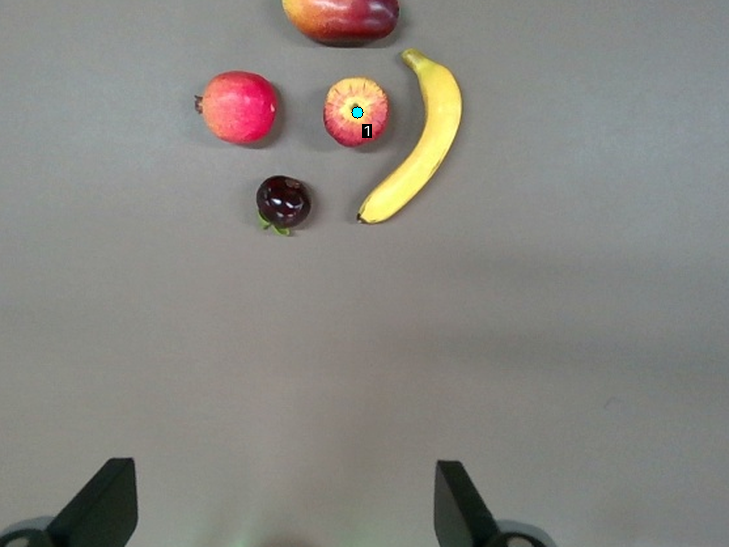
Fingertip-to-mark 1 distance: 43.3cm.
